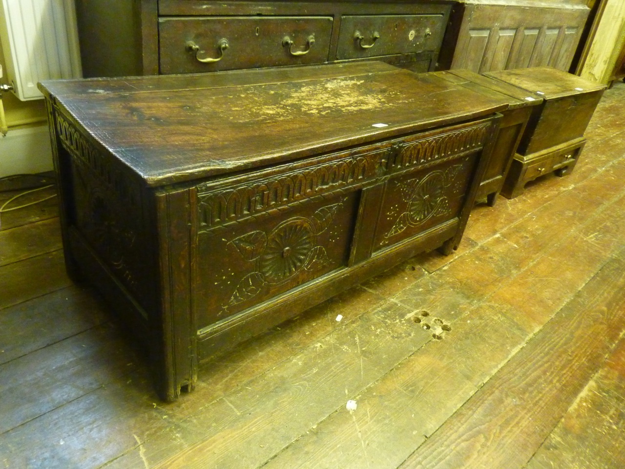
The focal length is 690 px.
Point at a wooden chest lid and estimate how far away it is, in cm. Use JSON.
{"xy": [255, 116], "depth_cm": 193.9}
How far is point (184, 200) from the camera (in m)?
1.626
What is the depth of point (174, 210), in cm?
161.5
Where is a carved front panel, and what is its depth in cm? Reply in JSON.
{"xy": [271, 255], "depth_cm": 193.7}
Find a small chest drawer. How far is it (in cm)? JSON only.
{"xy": [241, 42], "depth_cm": 229.0}
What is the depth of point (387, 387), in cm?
206.2
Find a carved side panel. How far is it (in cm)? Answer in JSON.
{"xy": [105, 208], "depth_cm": 189.4}
